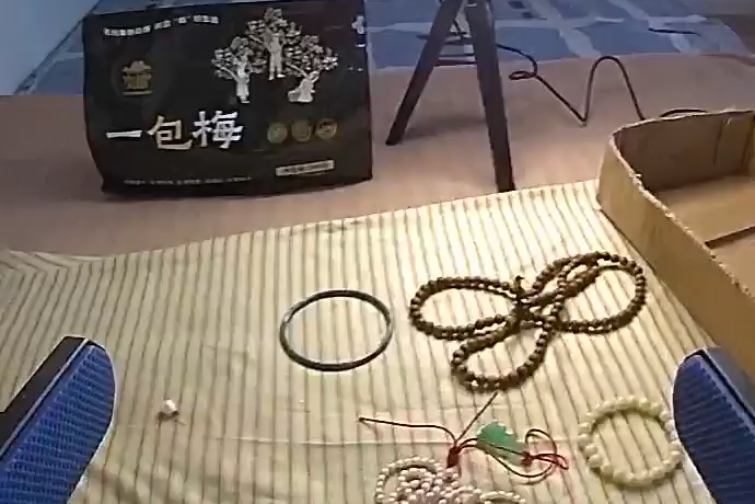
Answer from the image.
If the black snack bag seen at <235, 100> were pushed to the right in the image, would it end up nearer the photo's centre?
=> Yes
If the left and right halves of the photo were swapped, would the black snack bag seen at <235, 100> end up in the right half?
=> Yes
